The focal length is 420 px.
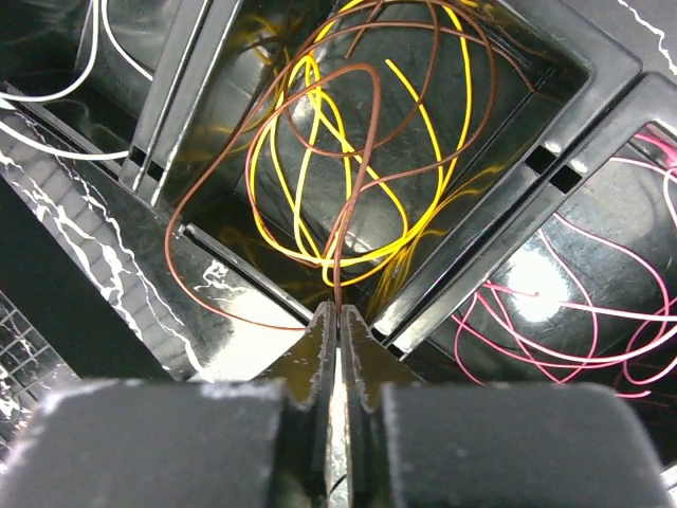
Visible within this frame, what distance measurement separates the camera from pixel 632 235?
19.7 cm

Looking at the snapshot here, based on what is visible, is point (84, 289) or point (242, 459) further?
point (84, 289)

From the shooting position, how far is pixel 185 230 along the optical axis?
21.6cm

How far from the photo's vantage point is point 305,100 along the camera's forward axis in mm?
215

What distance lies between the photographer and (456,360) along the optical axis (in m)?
0.249

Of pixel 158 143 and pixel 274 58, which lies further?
pixel 274 58

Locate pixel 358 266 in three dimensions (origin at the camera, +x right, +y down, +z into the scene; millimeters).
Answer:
(9, 4, 238)

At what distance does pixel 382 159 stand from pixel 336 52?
0.056 meters

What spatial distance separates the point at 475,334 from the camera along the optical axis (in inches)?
9.27

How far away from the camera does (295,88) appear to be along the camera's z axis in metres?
0.212

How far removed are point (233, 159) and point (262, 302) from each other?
103 mm

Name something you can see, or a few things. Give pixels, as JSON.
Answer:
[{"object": "brown cable", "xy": [360, 180]}]

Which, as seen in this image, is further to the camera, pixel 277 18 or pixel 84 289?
pixel 84 289

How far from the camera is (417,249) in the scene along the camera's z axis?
0.542ft

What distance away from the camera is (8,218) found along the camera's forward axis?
0.854ft

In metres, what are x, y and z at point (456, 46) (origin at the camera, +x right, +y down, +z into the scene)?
(0.052, -0.097, 0.187)

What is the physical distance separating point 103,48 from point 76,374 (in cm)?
19.2

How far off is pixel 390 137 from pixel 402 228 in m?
0.049
